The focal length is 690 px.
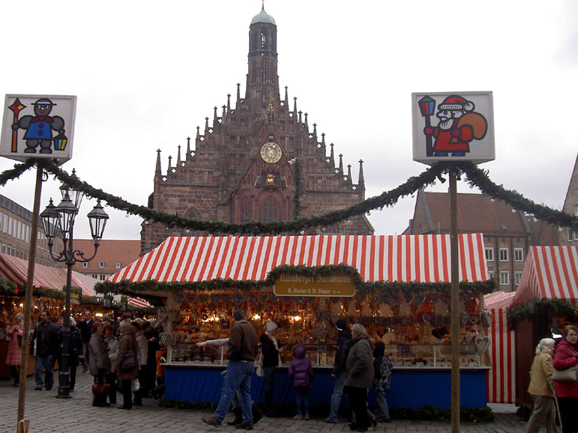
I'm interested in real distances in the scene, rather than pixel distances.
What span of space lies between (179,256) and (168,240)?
32.0 inches

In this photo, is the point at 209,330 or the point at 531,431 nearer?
the point at 531,431

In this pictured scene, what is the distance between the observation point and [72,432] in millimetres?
8750

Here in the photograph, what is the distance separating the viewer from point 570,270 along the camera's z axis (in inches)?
436

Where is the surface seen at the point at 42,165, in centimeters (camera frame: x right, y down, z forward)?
(-290, -59, 813)

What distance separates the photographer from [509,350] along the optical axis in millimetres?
13442

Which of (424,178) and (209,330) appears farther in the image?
(209,330)

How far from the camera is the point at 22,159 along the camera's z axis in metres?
8.30

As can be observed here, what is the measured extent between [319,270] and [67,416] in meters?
4.54

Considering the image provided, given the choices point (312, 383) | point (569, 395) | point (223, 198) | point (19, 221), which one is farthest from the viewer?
point (19, 221)

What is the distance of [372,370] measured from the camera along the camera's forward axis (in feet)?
31.9

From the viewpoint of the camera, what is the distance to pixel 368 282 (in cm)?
1157

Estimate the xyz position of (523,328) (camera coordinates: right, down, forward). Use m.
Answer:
(4.20, 2.01, 12.37)

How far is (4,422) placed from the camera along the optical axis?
937cm

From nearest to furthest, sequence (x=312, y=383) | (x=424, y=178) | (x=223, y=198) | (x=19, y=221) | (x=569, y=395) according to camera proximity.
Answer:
1. (x=569, y=395)
2. (x=424, y=178)
3. (x=312, y=383)
4. (x=223, y=198)
5. (x=19, y=221)

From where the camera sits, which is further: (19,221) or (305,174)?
(19,221)

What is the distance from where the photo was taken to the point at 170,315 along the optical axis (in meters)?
12.7

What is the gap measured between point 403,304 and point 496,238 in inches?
1863

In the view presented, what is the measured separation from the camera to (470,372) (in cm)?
1122

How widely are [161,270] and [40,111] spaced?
507 cm

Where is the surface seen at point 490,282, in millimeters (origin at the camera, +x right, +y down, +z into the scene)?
(3270, 1076, 11202)

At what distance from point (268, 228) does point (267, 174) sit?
101 feet

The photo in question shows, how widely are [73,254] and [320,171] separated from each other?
107 ft
